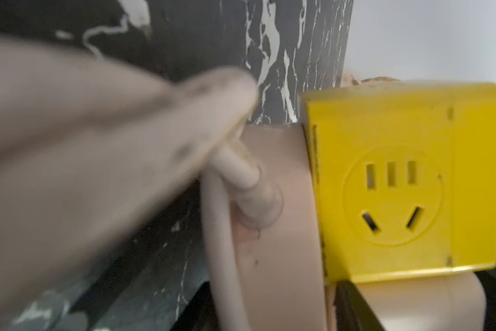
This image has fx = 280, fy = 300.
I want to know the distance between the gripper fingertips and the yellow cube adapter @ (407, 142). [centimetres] roughly 6.3 cm
